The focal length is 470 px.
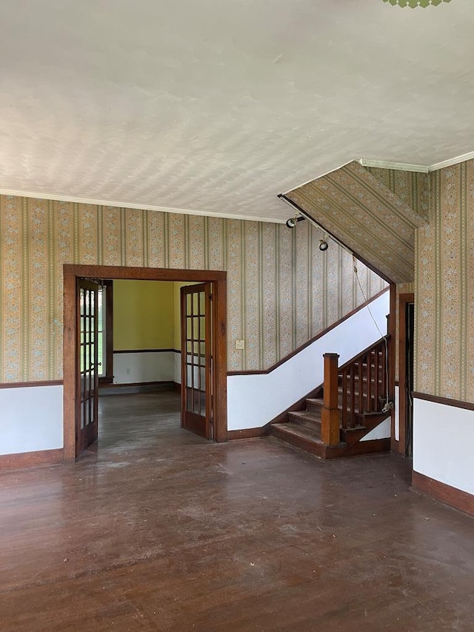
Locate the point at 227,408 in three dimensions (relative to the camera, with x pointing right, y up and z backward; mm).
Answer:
(-122, -1126, -5680)

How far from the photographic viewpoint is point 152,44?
2.08 meters

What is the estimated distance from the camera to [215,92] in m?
2.57

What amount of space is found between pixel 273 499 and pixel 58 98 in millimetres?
3264

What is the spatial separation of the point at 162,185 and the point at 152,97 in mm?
1807

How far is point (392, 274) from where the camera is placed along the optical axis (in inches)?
197

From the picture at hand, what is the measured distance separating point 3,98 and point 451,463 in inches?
158

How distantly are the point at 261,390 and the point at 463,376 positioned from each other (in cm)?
272

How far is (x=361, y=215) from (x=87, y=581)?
3464mm

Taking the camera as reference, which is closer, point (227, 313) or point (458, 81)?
point (458, 81)

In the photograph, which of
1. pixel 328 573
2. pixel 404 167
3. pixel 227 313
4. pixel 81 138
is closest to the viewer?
pixel 328 573

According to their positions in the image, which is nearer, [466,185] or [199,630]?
[199,630]

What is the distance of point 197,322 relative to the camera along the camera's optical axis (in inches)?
242

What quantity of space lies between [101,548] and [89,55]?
2857mm

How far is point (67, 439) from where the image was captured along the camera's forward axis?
190 inches

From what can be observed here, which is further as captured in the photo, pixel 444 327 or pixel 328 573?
pixel 444 327

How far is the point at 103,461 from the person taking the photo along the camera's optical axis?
16.0 feet

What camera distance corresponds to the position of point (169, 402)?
27.6 feet

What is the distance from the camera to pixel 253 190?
4574mm

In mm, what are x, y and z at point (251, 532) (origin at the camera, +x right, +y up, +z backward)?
(101, -1507, -3252)

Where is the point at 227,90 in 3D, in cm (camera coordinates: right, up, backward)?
(-5, 123, -254)

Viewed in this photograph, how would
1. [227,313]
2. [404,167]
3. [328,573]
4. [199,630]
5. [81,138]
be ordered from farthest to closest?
[227,313] > [404,167] > [81,138] > [328,573] > [199,630]

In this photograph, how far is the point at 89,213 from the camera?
16.4ft
